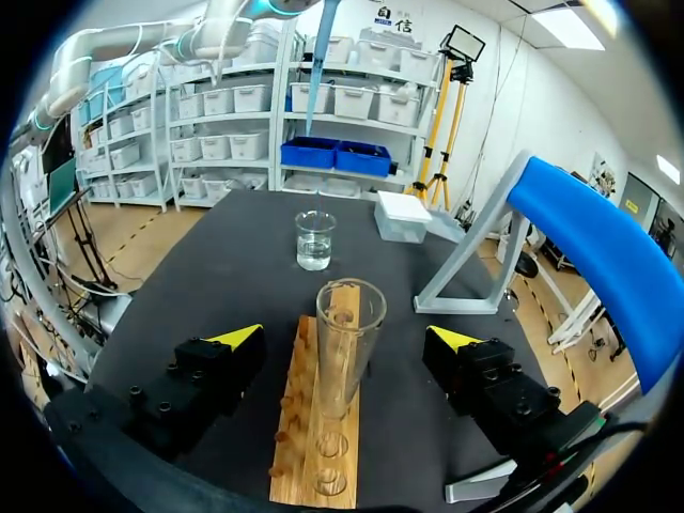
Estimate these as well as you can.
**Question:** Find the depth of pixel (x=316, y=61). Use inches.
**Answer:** 5.4

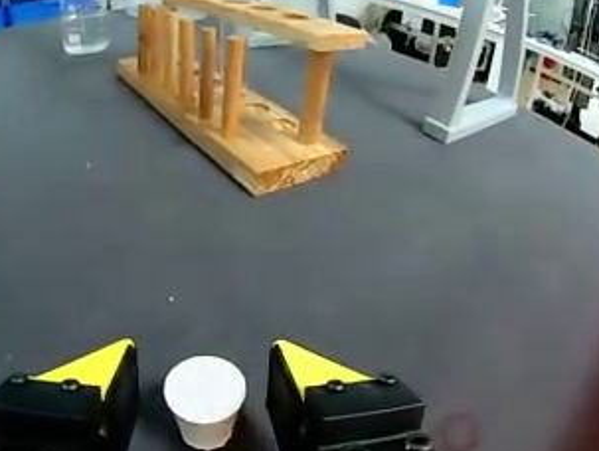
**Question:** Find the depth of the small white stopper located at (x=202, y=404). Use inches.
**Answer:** 3.7

